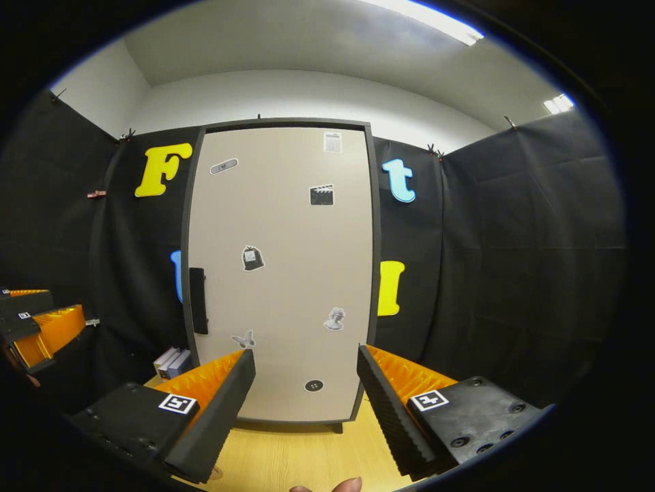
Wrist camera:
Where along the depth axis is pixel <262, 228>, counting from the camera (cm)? 38.1 cm
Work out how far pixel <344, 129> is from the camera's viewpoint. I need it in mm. 415 mm
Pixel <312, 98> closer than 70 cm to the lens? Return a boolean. false
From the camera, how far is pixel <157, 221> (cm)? 77.4 cm
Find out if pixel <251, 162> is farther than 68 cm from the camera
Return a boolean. false
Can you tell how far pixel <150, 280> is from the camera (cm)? 74.8 cm
